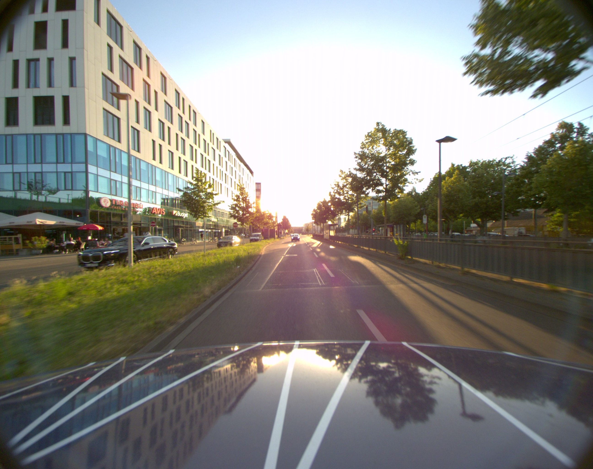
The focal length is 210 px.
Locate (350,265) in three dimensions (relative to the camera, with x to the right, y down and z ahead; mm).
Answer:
(2613, 1386, 10230)

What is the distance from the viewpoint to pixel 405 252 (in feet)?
30.1

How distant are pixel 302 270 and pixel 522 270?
658cm

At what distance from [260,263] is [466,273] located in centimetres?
893

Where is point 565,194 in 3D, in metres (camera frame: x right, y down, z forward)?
(16.92, -2.67, 13.17)

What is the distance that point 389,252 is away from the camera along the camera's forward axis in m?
11.3

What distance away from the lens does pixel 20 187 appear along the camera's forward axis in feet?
62.5

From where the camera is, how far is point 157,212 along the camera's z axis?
1096 inches

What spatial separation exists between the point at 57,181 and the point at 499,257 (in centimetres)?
3078

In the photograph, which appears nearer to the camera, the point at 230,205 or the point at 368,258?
the point at 368,258

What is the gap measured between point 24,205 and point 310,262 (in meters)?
27.0

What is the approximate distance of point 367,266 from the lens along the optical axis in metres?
9.64

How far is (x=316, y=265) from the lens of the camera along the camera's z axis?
10408 millimetres

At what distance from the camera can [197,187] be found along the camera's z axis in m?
12.6

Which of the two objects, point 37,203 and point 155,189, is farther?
point 155,189

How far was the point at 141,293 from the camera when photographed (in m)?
5.41

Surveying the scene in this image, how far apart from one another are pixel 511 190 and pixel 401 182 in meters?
26.3

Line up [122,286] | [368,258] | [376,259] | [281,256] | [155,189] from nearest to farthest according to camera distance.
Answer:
[122,286], [376,259], [368,258], [281,256], [155,189]

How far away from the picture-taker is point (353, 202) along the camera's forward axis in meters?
21.2

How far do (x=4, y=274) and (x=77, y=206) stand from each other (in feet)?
43.1

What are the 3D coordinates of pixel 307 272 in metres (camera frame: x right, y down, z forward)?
(0.41, 1.49, 8.67)

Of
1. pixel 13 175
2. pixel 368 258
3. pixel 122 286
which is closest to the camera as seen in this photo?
pixel 122 286

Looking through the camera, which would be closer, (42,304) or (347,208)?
(42,304)
